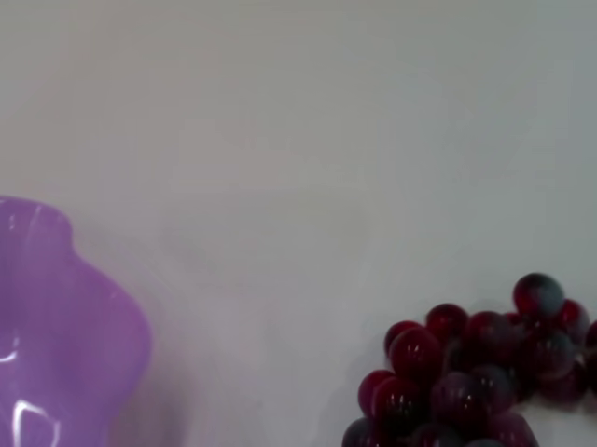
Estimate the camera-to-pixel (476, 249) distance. Close to 293 millimeters.
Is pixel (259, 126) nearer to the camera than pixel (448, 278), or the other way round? Pixel (448, 278) is the nearer one.
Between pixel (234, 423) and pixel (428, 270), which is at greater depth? Pixel (428, 270) sits farther back.
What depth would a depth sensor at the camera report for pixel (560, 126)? Somewhere near 348 millimeters.
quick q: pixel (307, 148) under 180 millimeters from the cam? no
